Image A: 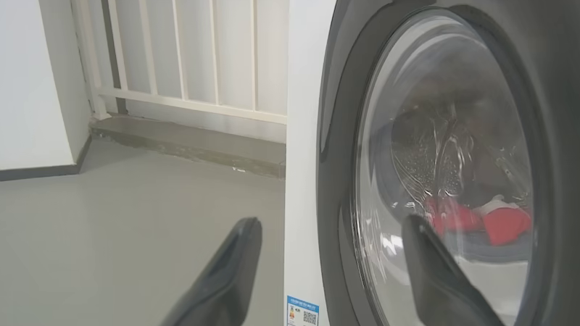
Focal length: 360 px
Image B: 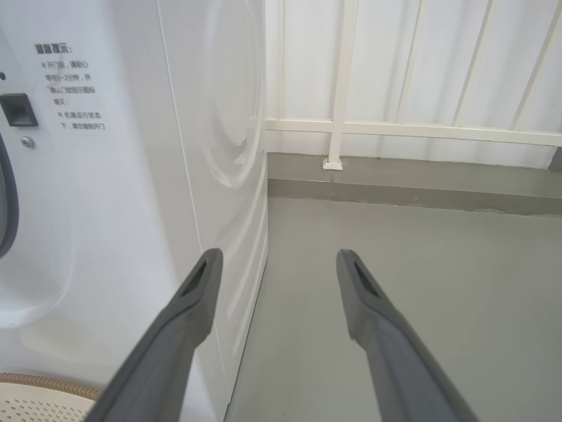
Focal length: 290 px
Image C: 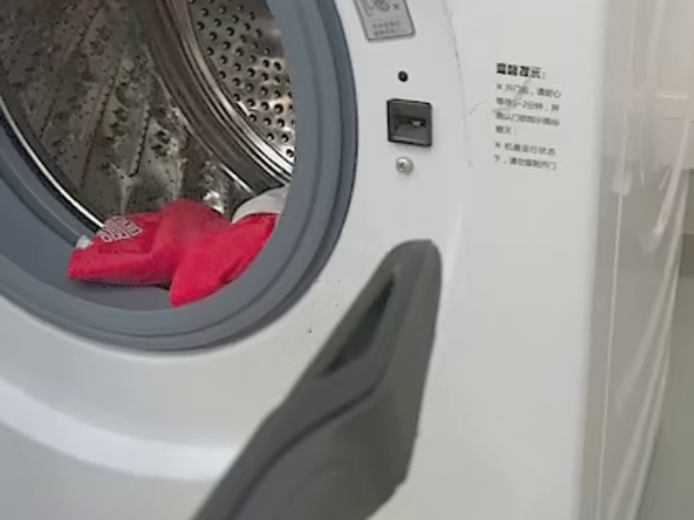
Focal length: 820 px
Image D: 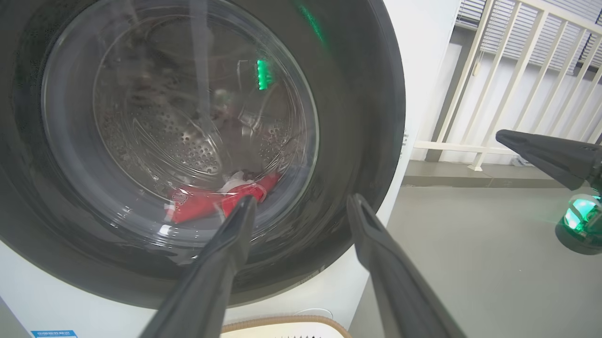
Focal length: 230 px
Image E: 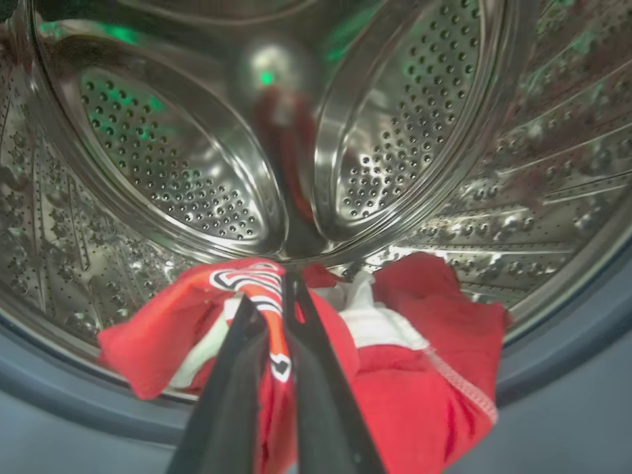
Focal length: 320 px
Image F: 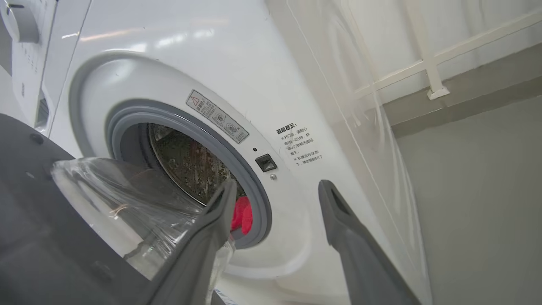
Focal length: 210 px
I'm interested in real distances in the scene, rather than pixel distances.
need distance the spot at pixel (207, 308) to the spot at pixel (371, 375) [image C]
roughly 44 cm
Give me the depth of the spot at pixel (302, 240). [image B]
Maybe 88 cm.
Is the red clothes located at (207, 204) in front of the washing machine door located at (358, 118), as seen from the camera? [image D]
no
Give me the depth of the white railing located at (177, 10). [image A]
I'd say 148 cm.
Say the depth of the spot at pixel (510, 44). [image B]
About 98 cm from the camera.
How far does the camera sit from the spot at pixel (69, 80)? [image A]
That's 151 cm.
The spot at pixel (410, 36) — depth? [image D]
Somewhere near 27 cm.
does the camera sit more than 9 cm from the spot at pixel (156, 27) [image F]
yes
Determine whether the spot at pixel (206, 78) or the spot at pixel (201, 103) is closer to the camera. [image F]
The spot at pixel (206, 78) is in front.
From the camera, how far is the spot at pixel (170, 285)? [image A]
Estimated at 90 cm.
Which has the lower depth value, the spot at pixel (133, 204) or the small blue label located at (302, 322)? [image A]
The small blue label located at (302, 322) is closer.
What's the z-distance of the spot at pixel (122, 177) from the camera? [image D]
I'd say 35 cm.
